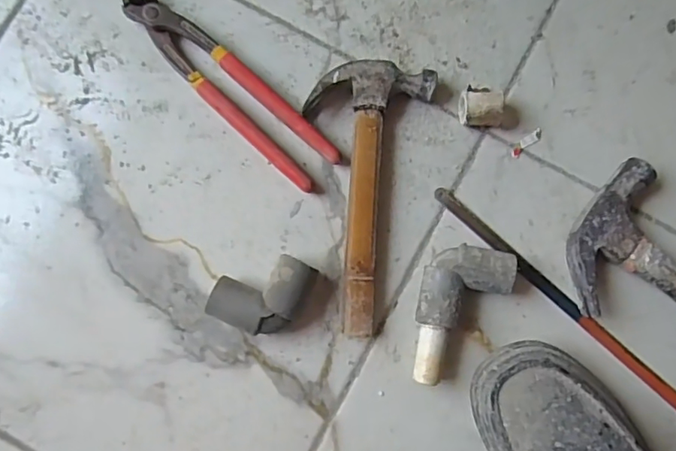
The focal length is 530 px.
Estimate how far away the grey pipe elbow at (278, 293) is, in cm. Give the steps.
Edges: (286, 254), (246, 331)
Actual size ≈ 6.8 cm
Apparent size = √((286 − 246)² + (331 − 254)²) = 87 px
Depth = focal length × actual size / apparent size = 530 × 6.8 / 87 = 41.4 cm
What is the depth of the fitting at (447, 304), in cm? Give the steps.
Edges: (513, 255), (413, 379)
Actual size ≈ 12.6 cm
Apparent size = √((513 − 413)² + (379 − 255)²) = 159 px
Depth = focal length × actual size / apparent size = 530 × 12.6 / 159 = 42.0 cm
